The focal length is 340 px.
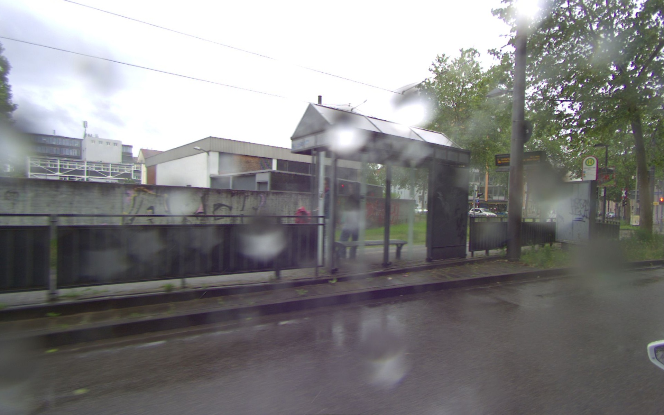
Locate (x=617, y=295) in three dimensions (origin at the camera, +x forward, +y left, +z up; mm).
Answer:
(6074, -5048, -1462)

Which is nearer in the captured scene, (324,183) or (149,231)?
(324,183)

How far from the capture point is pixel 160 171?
27.3m

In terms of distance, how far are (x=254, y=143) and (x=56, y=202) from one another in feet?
40.5

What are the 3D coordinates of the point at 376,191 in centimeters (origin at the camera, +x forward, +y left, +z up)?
(2213, -271, 116)

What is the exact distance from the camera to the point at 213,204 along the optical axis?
13.8 metres

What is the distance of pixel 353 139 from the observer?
20.7 ft

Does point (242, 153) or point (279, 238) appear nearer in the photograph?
point (279, 238)

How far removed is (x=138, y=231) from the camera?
40.5 ft

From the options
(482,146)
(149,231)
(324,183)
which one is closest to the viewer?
(324,183)

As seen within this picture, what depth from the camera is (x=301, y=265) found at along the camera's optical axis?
5.74 m

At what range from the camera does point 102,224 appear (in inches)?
462

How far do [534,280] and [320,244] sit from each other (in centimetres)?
598

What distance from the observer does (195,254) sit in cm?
481

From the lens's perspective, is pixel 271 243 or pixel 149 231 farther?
pixel 149 231

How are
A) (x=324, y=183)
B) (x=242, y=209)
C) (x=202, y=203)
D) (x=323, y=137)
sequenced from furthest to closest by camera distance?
1. (x=242, y=209)
2. (x=202, y=203)
3. (x=324, y=183)
4. (x=323, y=137)

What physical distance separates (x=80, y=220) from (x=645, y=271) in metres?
16.7

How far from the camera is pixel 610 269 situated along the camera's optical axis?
965 centimetres

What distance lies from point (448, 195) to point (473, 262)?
1.71 metres

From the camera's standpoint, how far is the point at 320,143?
6304mm

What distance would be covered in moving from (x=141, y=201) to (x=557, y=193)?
14333mm

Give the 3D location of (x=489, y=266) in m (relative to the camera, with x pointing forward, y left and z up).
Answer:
(8.03, -3.65, -1.27)

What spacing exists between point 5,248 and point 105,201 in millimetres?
9052
